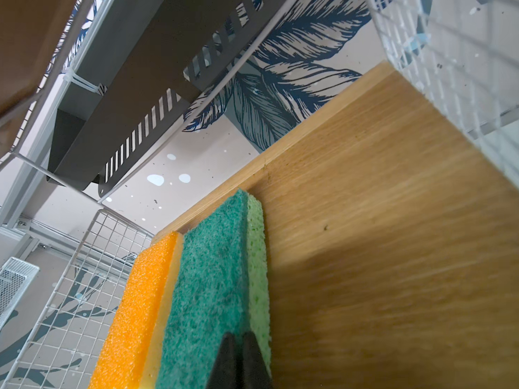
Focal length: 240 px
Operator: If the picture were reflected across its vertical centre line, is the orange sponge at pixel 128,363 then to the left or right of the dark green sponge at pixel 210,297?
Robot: Right
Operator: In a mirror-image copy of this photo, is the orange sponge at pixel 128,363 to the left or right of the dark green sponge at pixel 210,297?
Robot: Right
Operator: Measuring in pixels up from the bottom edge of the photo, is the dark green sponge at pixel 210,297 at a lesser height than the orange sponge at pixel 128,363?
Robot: No
